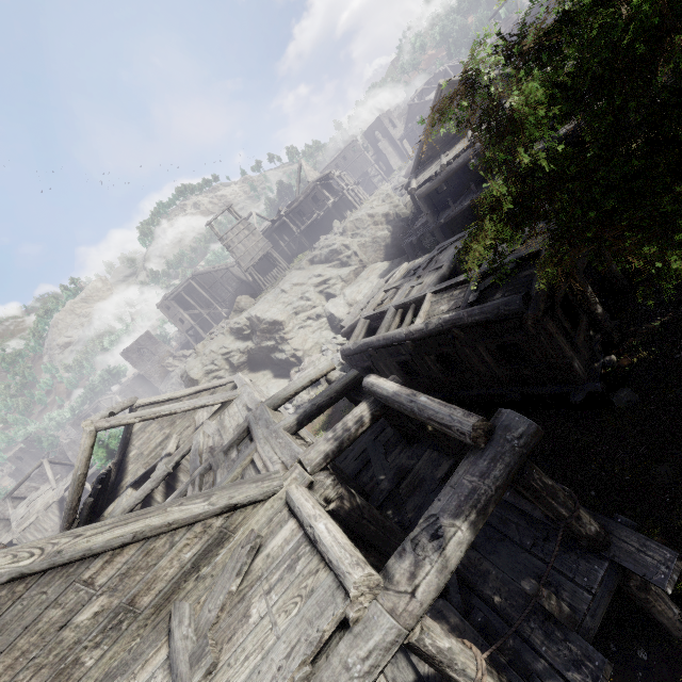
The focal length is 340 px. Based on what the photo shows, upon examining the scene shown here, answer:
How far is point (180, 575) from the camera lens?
5.14 meters

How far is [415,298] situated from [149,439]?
581 inches

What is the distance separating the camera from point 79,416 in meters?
76.6

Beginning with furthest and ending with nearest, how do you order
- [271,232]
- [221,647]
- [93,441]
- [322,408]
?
[271,232], [93,441], [322,408], [221,647]

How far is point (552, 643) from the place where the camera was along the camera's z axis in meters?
4.53

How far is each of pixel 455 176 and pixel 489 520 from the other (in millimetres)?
22276

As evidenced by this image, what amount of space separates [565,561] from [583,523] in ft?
2.72

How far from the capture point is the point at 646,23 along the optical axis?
3.50 m

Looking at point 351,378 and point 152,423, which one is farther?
point 152,423

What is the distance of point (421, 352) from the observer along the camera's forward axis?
12.2m

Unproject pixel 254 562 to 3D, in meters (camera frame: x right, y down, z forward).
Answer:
(-1.28, 3.26, 5.04)

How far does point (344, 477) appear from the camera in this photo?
8375 millimetres

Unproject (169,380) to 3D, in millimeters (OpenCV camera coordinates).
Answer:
(-25298, 5911, 50438)

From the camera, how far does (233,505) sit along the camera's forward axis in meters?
5.35

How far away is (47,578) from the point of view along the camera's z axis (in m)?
4.54

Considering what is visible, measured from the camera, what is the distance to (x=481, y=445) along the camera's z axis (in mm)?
4469

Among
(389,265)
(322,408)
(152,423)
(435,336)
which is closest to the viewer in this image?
(322,408)

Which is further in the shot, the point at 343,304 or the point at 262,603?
the point at 343,304

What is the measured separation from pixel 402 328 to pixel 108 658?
34.9 ft

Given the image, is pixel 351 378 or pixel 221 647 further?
pixel 351 378

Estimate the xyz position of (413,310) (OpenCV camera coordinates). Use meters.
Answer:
(2.96, -1.23, 13.84)

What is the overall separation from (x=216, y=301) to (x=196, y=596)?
52.4 metres

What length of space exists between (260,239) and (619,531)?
111ft
